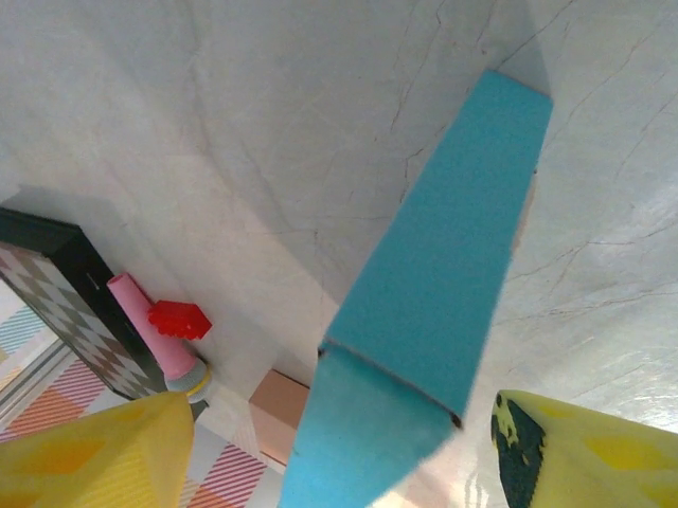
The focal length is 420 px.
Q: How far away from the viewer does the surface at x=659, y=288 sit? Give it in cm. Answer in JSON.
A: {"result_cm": 17.9}
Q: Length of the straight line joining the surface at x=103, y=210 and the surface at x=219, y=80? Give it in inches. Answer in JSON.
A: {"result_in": 8.5}
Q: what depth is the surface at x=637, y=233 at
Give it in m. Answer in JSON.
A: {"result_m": 0.167}
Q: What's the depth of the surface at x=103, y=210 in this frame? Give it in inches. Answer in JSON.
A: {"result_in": 14.3}
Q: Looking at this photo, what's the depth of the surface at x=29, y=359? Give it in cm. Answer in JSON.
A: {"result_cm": 76.4}
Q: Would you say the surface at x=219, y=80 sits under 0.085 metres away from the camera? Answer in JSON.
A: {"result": false}
